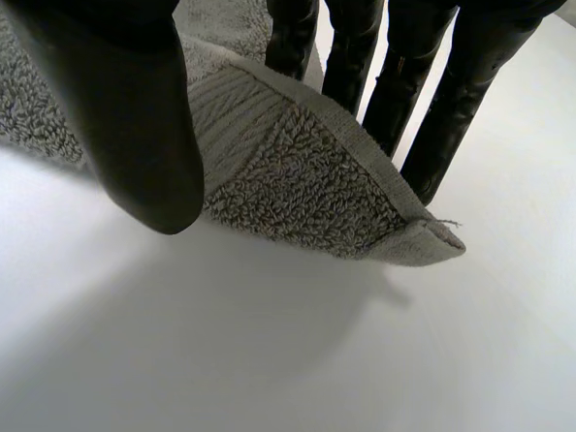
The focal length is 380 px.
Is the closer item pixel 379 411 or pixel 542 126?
pixel 379 411

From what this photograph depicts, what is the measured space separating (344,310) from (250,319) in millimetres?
42

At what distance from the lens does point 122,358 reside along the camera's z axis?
14.1 cm

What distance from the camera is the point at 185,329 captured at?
150 millimetres

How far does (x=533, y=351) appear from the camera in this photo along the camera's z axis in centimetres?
18.6

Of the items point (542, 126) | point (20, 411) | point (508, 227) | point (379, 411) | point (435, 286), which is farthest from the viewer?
point (542, 126)

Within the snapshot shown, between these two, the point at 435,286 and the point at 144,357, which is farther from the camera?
the point at 435,286

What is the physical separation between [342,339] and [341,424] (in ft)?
0.107

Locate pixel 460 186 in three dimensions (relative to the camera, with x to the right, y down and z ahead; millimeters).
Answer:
(108, -19, 237)

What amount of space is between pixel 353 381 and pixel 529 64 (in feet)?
1.308

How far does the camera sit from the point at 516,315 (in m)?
0.193

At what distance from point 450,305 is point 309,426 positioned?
90 millimetres

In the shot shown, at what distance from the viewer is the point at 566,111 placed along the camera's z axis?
0.348m

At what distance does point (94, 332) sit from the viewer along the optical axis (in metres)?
0.143

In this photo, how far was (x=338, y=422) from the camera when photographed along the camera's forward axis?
148 millimetres

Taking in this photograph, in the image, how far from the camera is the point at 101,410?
0.437ft

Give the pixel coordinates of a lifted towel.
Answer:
(306,171)

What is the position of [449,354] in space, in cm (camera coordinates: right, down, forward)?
(7.4, 6.3, 17.3)
